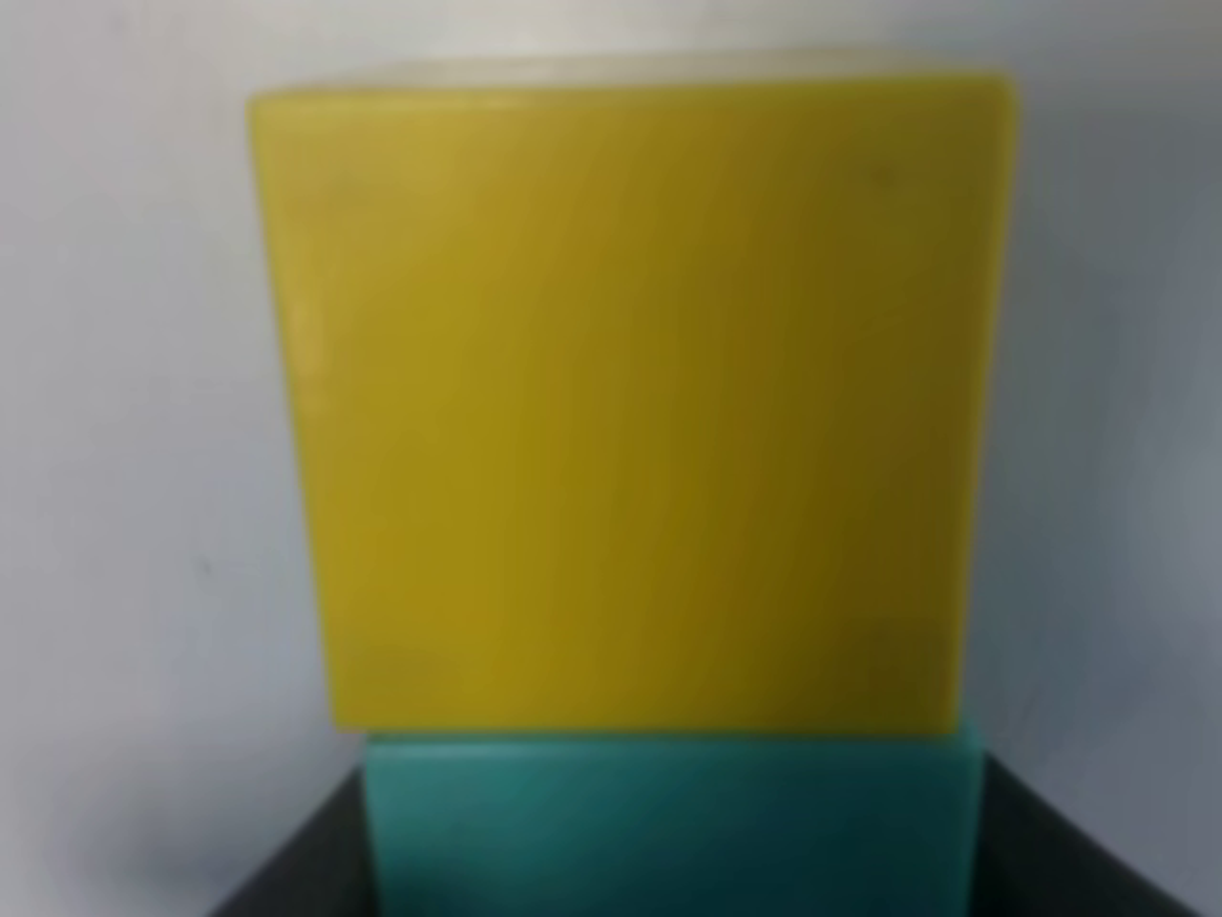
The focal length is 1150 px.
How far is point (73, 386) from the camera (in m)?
0.106
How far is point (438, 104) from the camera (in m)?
0.065
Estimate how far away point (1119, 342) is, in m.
0.101
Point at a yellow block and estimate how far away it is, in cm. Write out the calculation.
Pixel: (638, 325)
Opposite edges: (293, 393), (982, 393)
Apparent span = 982 - 293 = 689 px
Actual span ≈ 4.3 cm
Depth = focal length × actual span / apparent span = 1150 × 4.3 / 689 = 7.2 cm
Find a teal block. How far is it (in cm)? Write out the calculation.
Pixel: (642, 826)
Opposite edges: (371, 824), (974, 824)
Apparent span = 974 - 371 = 603 px
Actual span ≈ 4.3 cm
Depth = focal length × actual span / apparent span = 1150 × 4.3 / 603 = 8.2 cm
